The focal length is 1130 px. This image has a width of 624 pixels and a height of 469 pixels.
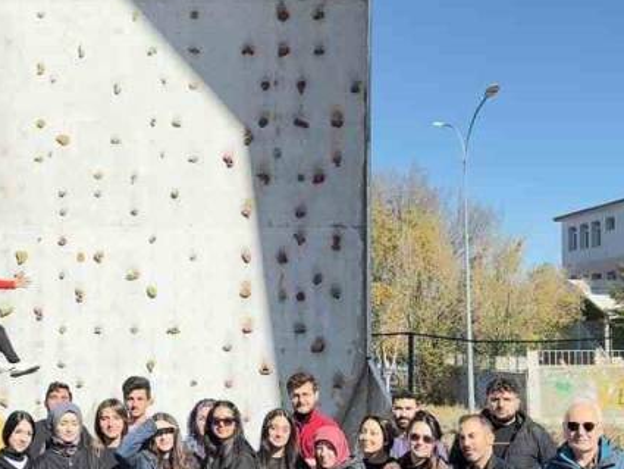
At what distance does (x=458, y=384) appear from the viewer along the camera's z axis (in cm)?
2892

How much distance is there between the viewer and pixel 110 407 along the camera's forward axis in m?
6.26

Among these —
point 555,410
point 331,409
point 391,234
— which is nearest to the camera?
point 331,409

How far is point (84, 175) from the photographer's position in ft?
27.1

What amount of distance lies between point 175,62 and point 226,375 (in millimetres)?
2351

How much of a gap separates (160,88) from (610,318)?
38938mm

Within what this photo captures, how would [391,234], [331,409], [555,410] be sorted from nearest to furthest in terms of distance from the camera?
[331,409] < [555,410] < [391,234]

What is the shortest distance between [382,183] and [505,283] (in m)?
7.87

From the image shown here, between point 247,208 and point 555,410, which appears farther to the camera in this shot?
point 555,410

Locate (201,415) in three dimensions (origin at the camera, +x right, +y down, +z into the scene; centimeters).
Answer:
(-60, 99, 615)

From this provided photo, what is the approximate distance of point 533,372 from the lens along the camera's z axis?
25.3 m

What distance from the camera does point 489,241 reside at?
4682cm

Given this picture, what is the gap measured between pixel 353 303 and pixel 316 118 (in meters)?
1.39

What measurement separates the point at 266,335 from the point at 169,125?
5.62 feet

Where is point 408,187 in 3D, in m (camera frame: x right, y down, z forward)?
(3.84, -1.91, 48.20)

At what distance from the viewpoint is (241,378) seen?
832cm

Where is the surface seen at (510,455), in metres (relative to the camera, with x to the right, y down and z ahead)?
(1.06, 1.20, 6.39)

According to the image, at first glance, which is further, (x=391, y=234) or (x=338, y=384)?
(x=391, y=234)

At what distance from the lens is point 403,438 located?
278 inches

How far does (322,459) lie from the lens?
5902mm

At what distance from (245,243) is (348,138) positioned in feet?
3.53

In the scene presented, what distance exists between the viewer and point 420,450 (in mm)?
5819

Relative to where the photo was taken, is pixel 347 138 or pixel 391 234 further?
pixel 391 234
